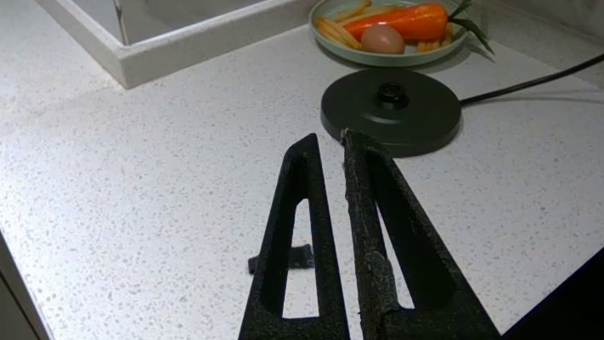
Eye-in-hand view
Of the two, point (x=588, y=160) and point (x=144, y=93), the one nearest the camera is point (x=588, y=160).
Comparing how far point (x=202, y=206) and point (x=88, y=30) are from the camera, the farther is point (x=88, y=30).
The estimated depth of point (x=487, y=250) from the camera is 41.8 cm.
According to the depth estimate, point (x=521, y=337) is 35.8 cm from the camera.
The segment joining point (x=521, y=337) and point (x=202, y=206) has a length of 26.3 cm.
